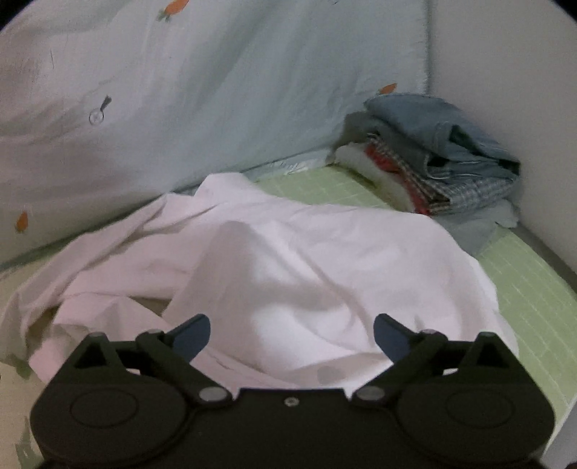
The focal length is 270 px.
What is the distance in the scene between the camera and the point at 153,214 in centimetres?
40.8

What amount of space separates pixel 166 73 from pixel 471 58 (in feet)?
1.916

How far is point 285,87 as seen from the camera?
15.55 inches

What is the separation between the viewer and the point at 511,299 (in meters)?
0.320

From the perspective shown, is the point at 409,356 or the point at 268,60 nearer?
the point at 409,356

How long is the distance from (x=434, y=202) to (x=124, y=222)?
0.502 m

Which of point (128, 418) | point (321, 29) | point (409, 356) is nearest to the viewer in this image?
point (128, 418)

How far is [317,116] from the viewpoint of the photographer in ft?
1.517

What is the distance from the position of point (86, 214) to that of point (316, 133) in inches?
18.62

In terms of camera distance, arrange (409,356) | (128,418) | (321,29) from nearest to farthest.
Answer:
(128,418)
(409,356)
(321,29)

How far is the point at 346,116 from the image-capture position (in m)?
0.489

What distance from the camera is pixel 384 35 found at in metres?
0.385

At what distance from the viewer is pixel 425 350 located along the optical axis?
0.073 m

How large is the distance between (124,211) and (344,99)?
47.3 cm

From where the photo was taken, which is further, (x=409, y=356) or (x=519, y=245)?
(x=519, y=245)

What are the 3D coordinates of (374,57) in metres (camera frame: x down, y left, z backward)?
(-0.390, -0.161, -0.414)

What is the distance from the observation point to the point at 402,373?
62mm

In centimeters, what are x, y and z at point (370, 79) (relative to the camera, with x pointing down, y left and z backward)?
(-35.4, -15.8, -44.9)

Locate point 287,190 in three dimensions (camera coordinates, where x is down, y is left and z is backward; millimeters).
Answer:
(-122, 11, -520)

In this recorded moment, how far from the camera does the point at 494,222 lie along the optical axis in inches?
14.64

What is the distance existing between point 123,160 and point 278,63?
0.303 metres

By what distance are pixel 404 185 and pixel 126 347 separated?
1.397 feet
